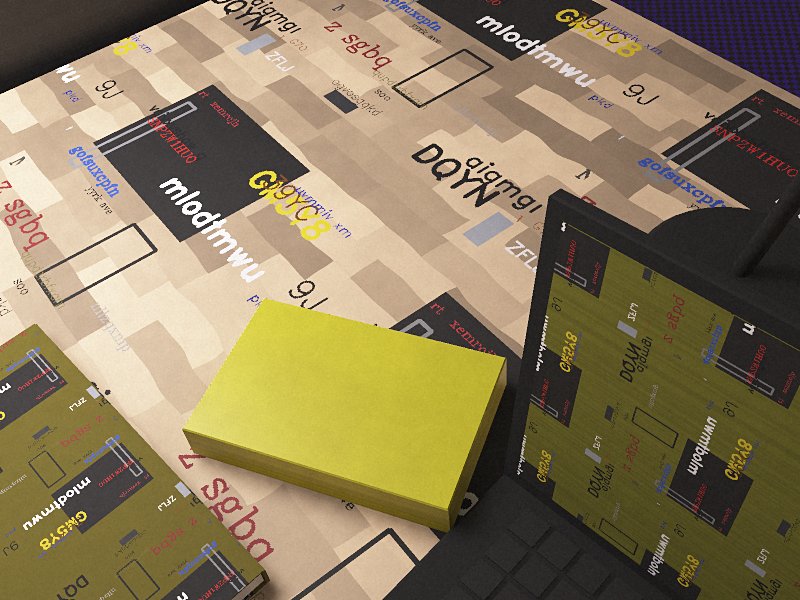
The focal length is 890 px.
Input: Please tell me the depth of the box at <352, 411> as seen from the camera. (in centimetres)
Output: 51.1 cm
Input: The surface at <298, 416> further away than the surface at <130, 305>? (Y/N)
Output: N
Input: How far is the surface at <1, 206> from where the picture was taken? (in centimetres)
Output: 70.0 cm
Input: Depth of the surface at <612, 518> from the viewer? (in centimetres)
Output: 44.2 cm
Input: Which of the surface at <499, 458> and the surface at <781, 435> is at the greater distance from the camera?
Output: the surface at <499, 458>
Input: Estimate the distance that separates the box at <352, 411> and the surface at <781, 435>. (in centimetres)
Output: 24.3 cm
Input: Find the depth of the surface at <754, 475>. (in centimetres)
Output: 36.0 cm
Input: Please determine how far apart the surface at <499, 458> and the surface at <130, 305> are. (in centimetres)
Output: 27.9 cm
